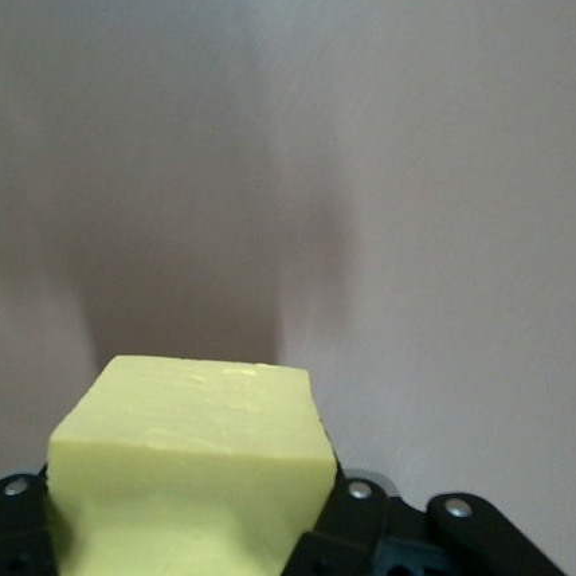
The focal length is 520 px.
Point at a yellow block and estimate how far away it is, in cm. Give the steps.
Position in the image: (194, 467)
Endpoints: (49, 465), (336, 465)
Apparent size = 336 - 49 = 287 px
Real size: about 6.0 cm
Depth = focal length * real size / apparent size = 520 * 6.0 / 287 = 10.9 cm
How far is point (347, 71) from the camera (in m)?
0.19
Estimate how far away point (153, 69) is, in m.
0.19
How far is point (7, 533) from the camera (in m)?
0.09
